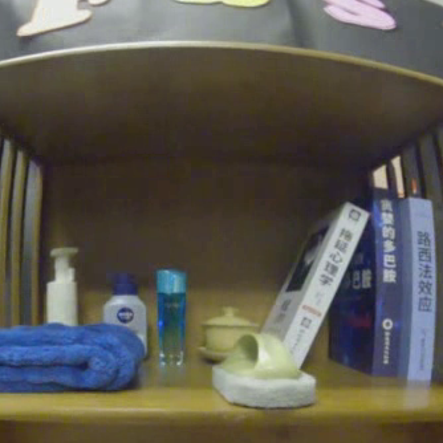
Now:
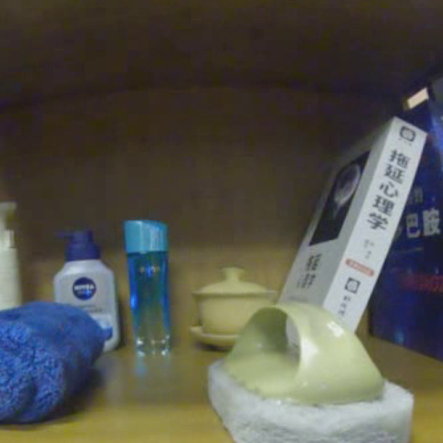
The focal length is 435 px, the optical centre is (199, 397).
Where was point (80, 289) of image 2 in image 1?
[122, 315]
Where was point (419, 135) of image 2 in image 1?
[363, 215]
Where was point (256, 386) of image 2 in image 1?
[237, 372]
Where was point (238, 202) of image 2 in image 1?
[236, 256]
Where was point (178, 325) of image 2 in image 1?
[189, 345]
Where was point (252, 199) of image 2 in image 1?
[247, 255]
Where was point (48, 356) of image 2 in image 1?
[126, 354]
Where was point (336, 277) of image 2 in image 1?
[296, 317]
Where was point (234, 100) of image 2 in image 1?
[239, 175]
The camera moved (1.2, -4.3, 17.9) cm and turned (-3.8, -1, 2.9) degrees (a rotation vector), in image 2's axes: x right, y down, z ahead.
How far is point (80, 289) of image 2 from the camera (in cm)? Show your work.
Same point in image 1: (122, 315)
Lens distortion: too large to triangulate
Depth by eye ~ 39.6 cm
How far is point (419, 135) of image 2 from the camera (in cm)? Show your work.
Same point in image 1: (363, 215)
Lens distortion: too large to triangulate
Depth by eye ~ 26.5 cm
